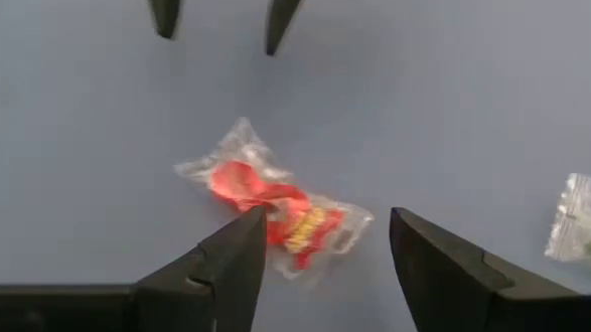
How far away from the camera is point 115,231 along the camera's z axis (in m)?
0.130

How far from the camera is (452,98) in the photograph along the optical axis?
0.175 metres

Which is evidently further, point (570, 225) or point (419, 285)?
point (570, 225)

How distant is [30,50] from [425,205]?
21.9 cm

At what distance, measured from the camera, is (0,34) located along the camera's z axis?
0.183 meters

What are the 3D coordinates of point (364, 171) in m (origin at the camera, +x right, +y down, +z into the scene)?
(0.032, 0.003, 0.149)

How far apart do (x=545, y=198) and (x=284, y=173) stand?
12.0cm

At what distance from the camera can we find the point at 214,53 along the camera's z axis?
0.183m

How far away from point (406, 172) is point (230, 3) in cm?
15.2

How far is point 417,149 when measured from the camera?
0.513ft

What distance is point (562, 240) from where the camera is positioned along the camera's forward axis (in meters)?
0.135

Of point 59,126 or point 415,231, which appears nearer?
point 415,231

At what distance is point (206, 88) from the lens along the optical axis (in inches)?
6.68

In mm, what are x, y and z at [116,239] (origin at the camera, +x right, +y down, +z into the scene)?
(-70, 29, 128)

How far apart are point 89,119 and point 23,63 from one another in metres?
0.057

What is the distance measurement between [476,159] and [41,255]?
189mm

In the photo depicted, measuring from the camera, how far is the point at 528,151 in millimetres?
159

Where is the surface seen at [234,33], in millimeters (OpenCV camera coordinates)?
(-36, -78, 192)

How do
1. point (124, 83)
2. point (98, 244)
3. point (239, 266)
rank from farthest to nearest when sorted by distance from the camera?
point (124, 83), point (98, 244), point (239, 266)

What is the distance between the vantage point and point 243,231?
83 mm

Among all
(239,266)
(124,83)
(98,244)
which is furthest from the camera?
(124,83)

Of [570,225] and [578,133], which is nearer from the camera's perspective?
[570,225]

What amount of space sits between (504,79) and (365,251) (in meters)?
0.136
